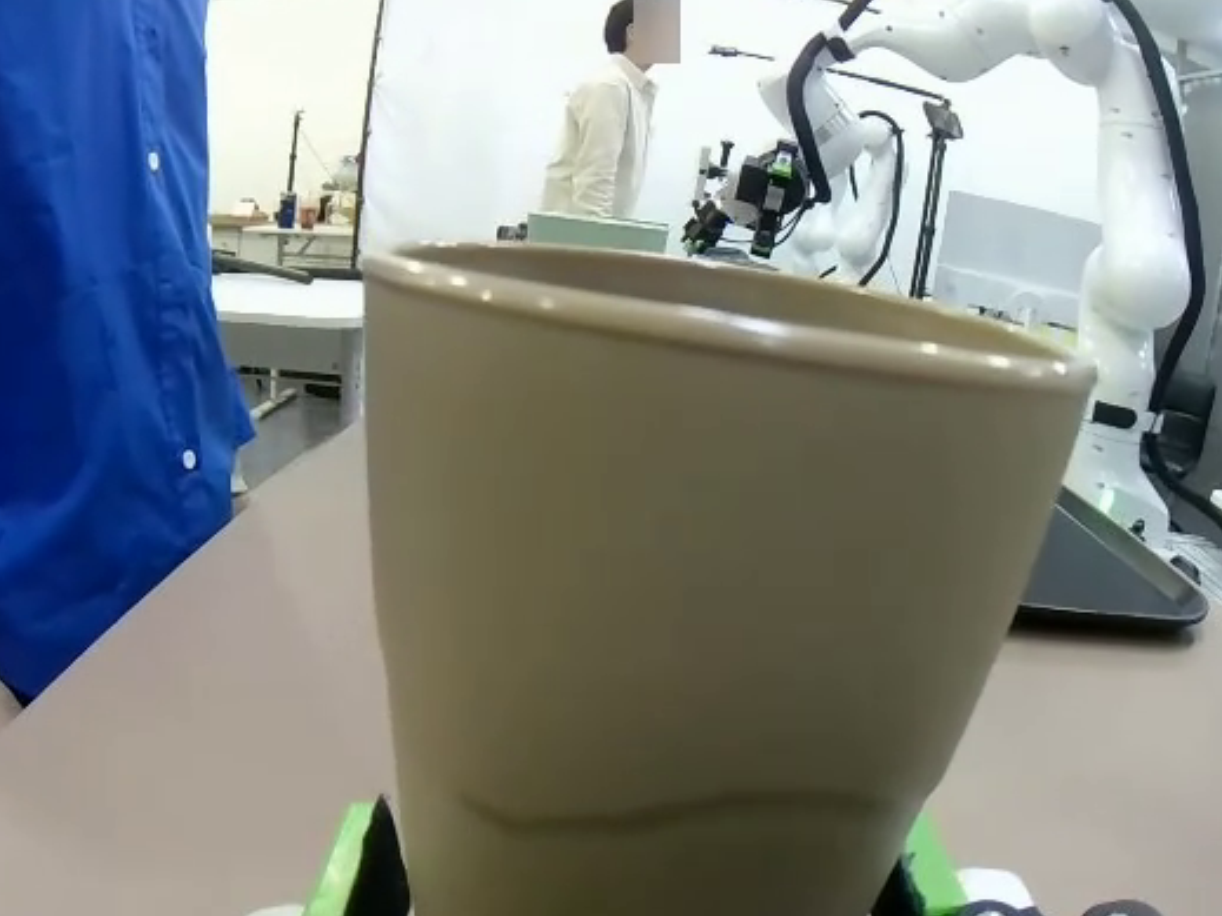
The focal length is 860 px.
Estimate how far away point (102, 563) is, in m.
0.496
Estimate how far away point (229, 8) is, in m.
3.284
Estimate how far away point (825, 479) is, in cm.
6.4
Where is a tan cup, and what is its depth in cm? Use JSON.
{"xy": [705, 655], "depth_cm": 7.1}
